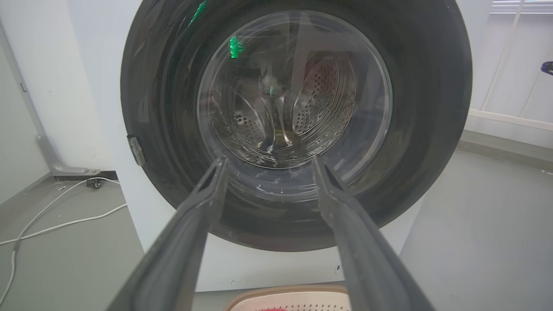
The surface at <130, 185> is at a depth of 38 cm.
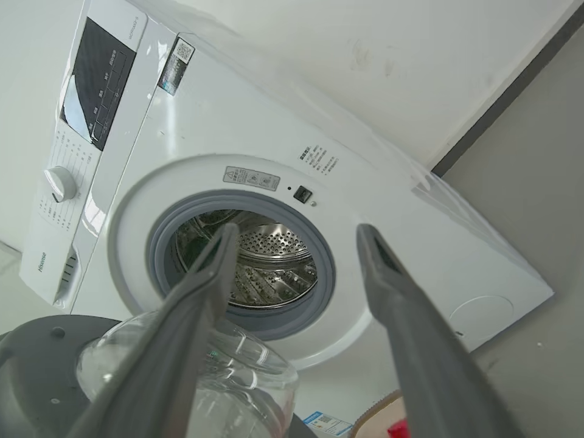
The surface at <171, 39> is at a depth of 35 cm.
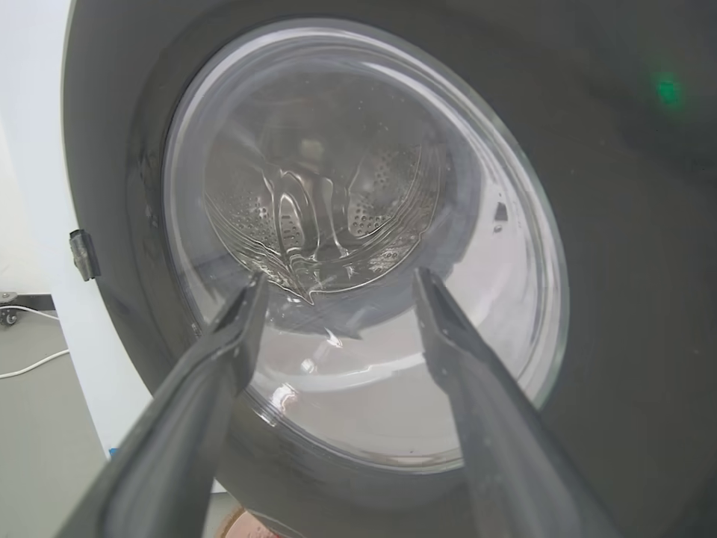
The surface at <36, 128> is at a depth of 31 cm.
